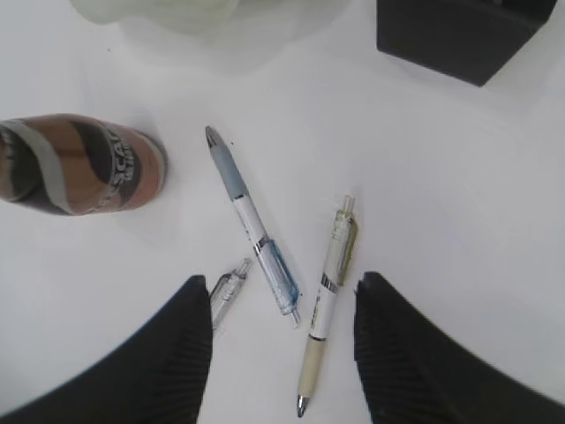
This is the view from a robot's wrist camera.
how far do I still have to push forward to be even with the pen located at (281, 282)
Roughly 13.9 cm.
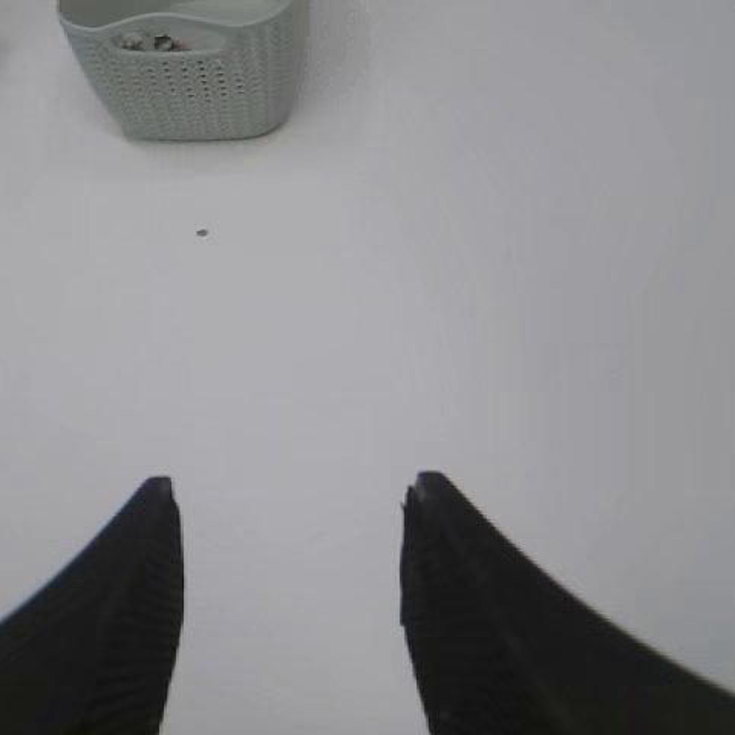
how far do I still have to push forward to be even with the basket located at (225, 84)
Roughly 39.1 cm.
